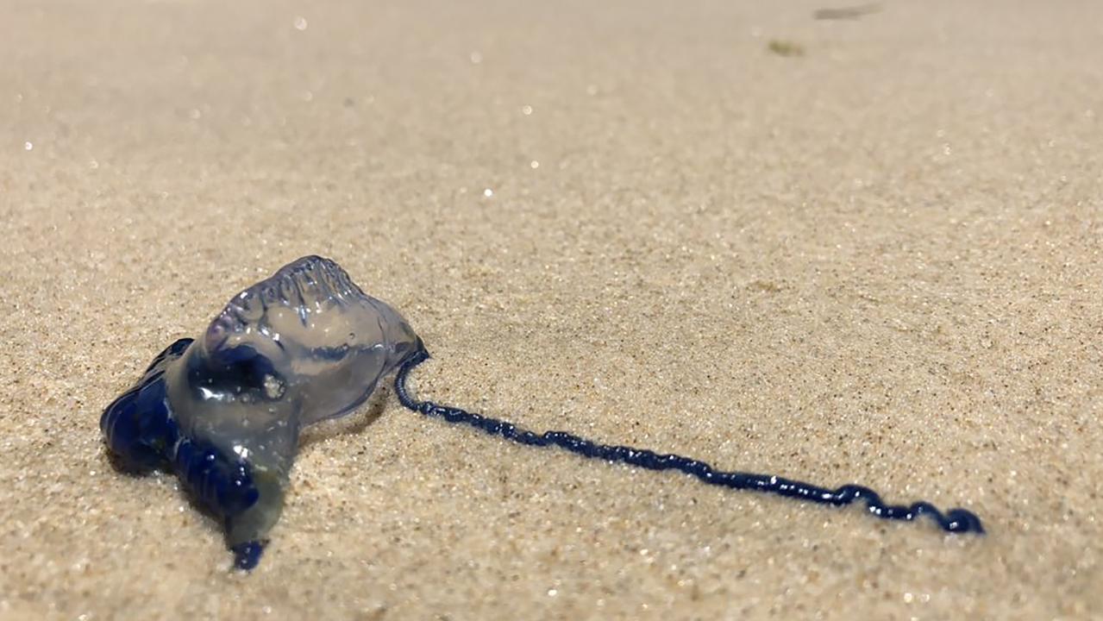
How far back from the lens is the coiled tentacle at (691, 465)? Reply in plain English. Along the camera's viewing axis, the coiled tentacle at (691, 465) is 0.200 meters out.
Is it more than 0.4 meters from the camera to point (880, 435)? no
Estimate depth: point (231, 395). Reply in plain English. The estimated depth of point (231, 395) from the camera is 0.194 meters.
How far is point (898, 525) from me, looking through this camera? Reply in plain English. Point (898, 525) appears at a camera distance of 0.189 meters.
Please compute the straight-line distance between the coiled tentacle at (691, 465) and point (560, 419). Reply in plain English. The coiled tentacle at (691, 465) and point (560, 419) sit about 0.021 meters from each other.
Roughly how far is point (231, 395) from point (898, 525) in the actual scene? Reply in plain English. The Euclidean distance from point (231, 395) to point (898, 525) measures 0.088 meters.
